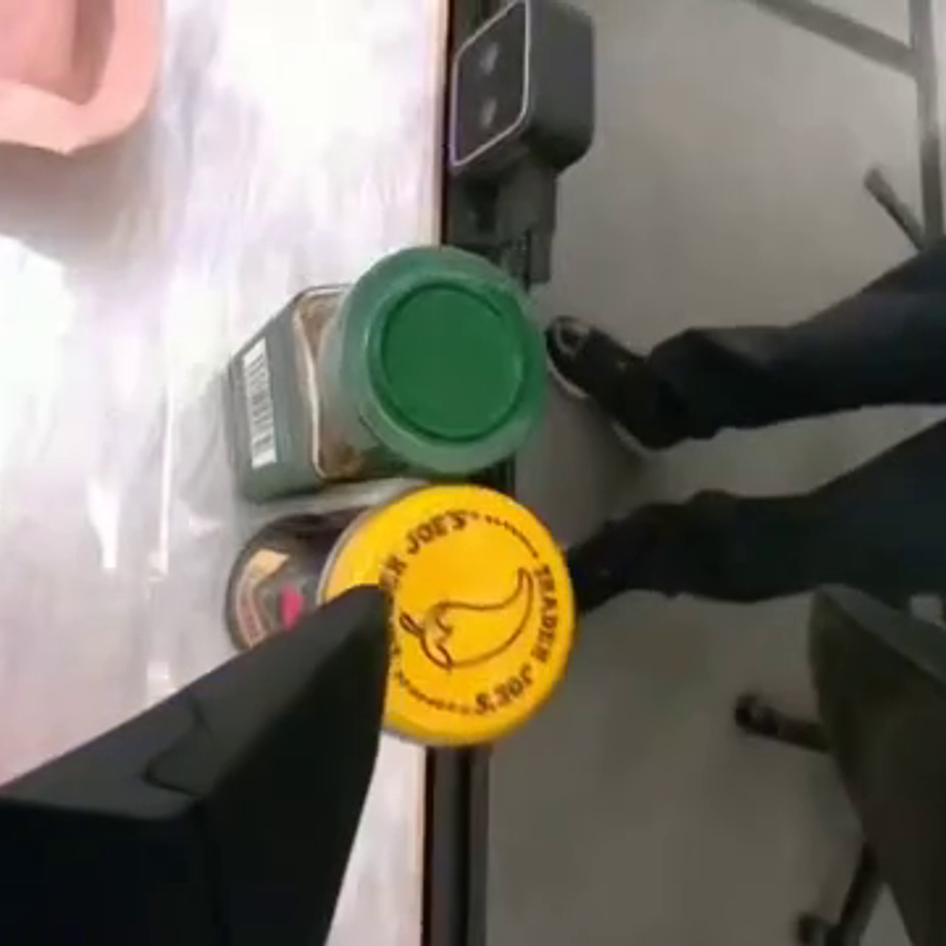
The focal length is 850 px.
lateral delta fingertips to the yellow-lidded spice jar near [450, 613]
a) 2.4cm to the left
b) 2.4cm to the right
a
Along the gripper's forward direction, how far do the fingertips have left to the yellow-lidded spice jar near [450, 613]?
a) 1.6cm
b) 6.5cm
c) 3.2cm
c
